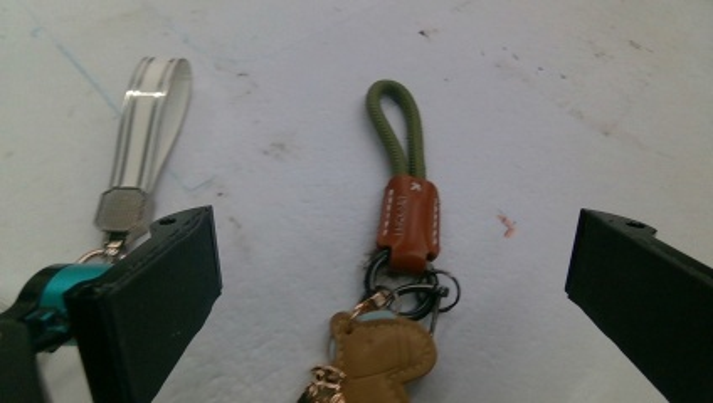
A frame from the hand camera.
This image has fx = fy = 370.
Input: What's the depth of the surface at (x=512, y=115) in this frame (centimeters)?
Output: It's 19.6 cm away.
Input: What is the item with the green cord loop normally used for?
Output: It is normally used for holding keys together and making them easy to carry.
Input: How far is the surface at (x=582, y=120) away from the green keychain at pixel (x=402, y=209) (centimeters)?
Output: Best guess: 13.0 cm.
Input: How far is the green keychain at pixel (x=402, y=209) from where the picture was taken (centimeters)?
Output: That's 14.2 cm.
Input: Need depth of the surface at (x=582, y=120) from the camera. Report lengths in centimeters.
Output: The camera is 19.9 cm from the surface at (x=582, y=120).
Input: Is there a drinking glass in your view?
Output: No, there is no drinking glass in view.
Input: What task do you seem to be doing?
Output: I seem to be getting ready to pick up a keychain from the white surface.
